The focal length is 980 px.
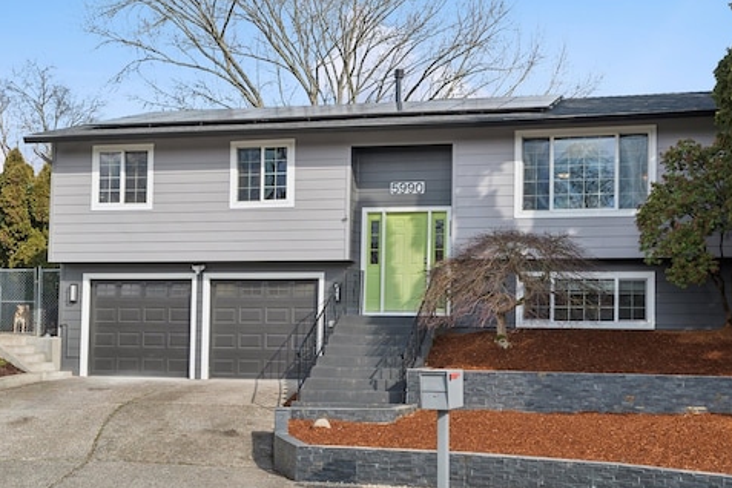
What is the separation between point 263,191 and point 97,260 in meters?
3.79

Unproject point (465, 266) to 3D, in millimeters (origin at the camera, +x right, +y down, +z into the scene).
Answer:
(1600, 356, 15621)

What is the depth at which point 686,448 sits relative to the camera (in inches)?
440

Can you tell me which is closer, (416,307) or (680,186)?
(680,186)

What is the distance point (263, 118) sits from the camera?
19879 millimetres

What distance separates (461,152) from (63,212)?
843 centimetres

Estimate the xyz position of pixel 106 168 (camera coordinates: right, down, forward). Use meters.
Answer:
(-5.40, -1.58, 20.59)

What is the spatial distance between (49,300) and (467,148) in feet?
32.9

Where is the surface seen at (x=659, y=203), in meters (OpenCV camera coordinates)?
(4.75, -0.66, 15.69)

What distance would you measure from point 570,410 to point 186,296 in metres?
9.18

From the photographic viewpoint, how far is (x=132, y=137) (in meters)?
20.1

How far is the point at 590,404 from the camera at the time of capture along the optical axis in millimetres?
13755

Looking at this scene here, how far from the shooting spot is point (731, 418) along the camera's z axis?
1246 centimetres

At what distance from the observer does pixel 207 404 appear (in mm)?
16681

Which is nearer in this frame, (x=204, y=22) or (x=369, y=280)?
(x=369, y=280)

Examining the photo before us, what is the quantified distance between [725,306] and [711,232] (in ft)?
6.04

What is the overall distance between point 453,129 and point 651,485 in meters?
9.59

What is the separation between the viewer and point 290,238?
63.0ft

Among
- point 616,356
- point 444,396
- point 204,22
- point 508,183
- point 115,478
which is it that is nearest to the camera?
point 444,396

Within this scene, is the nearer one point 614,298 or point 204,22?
point 614,298

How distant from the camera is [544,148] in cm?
1820

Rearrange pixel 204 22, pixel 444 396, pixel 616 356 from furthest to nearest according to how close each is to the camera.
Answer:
pixel 204 22
pixel 616 356
pixel 444 396

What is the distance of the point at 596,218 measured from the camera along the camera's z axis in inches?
695
